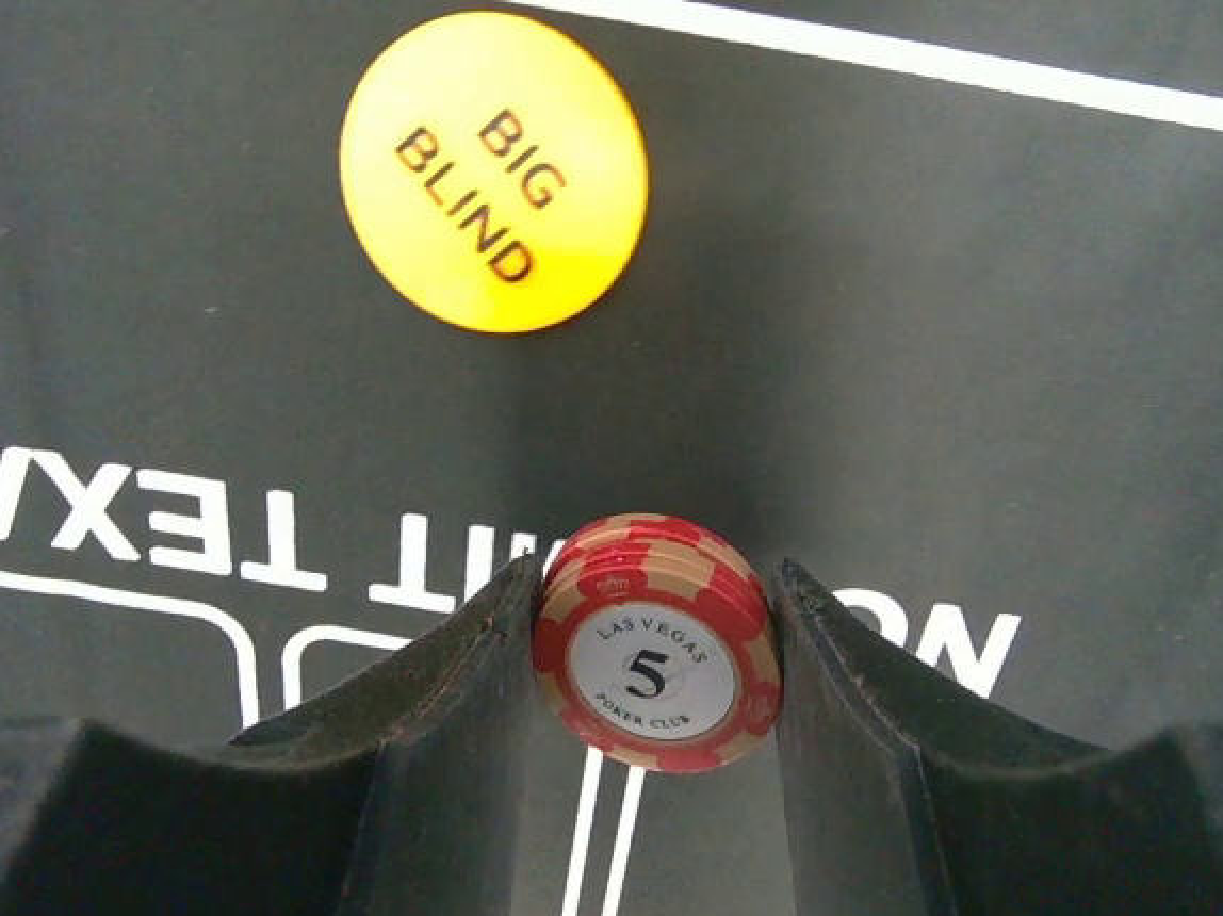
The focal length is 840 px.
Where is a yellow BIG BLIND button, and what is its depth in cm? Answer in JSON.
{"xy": [491, 173], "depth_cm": 13.4}
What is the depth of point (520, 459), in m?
0.158
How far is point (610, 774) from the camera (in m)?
0.191
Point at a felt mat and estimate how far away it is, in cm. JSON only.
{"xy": [1091, 378], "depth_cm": 14.5}
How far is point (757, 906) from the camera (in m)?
0.207
